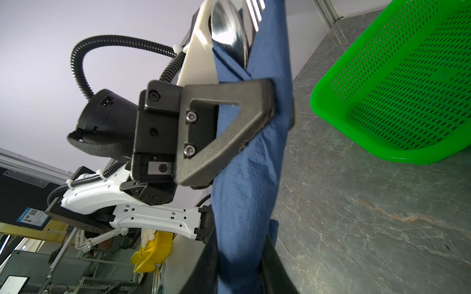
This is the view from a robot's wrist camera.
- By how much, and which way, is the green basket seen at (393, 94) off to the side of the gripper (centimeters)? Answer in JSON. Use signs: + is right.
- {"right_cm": 33.1}
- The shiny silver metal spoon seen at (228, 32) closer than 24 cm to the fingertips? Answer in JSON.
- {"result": true}
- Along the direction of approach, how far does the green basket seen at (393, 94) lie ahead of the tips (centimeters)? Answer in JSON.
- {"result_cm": 28.8}
